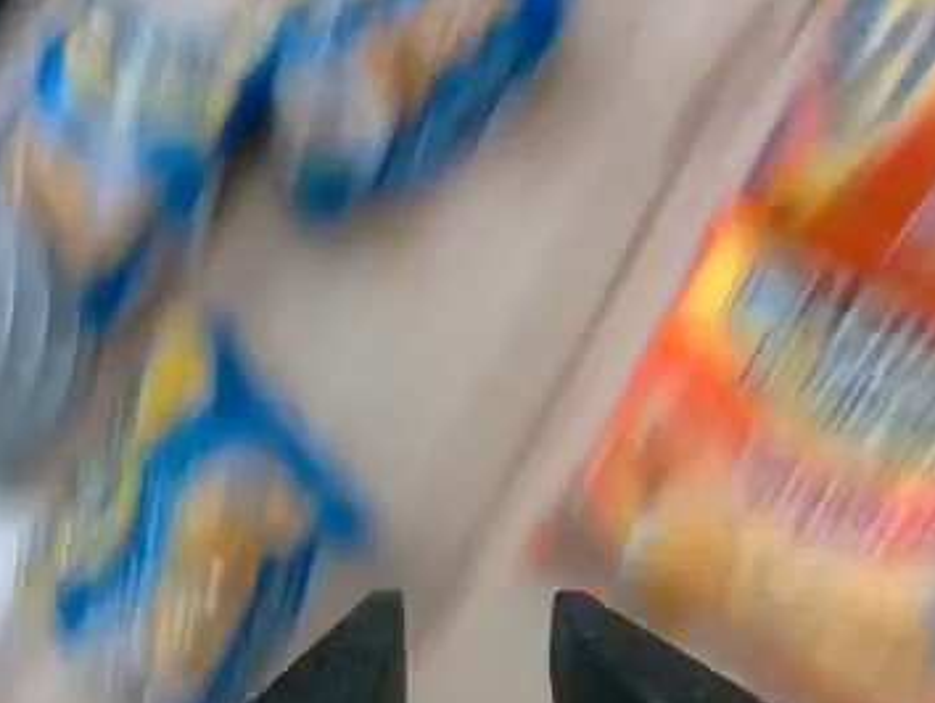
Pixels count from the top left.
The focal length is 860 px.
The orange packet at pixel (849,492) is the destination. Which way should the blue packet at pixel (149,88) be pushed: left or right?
Right
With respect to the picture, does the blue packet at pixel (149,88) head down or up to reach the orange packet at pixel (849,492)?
Down
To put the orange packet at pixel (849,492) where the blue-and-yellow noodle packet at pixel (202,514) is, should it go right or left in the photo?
Left
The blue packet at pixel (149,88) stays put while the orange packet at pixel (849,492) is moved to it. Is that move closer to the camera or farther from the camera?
Farther
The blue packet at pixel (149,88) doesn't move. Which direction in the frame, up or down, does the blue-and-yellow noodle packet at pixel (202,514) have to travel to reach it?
Up
